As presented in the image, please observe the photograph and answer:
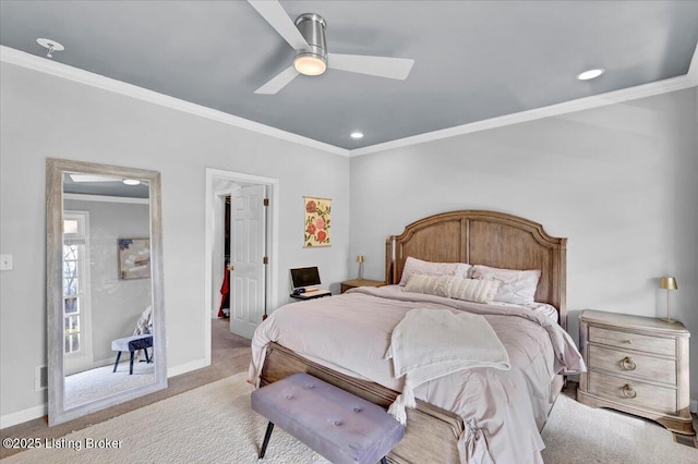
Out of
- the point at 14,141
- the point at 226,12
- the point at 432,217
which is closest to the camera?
the point at 226,12

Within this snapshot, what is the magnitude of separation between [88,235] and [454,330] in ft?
9.90

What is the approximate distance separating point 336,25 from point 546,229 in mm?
2804

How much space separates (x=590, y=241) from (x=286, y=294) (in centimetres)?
344

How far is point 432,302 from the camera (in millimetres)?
3012

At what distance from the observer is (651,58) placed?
95.0 inches

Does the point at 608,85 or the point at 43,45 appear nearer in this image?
the point at 43,45

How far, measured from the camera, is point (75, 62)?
2.53 meters

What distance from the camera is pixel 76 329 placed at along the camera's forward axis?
2719 mm

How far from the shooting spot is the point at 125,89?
2.90 meters

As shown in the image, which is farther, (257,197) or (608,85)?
(257,197)

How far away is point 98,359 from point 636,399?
440 centimetres

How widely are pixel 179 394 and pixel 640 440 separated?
11.8ft

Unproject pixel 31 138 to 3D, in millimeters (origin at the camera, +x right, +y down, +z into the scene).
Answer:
(-2391, -701, 2482)

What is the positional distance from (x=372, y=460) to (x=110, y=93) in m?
3.40

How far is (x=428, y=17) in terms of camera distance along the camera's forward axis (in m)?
1.97

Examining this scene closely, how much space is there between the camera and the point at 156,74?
270 centimetres

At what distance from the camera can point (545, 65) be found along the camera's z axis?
2.53 meters

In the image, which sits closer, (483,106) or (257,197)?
(483,106)

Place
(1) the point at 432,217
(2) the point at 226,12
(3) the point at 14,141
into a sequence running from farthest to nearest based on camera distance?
(1) the point at 432,217
(3) the point at 14,141
(2) the point at 226,12

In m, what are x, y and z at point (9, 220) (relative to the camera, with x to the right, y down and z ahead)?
(-2.48, -0.08, 2.41)

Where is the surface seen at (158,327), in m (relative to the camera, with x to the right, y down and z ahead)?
(-1.78, 0.89, 3.08)

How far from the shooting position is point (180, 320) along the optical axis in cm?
331
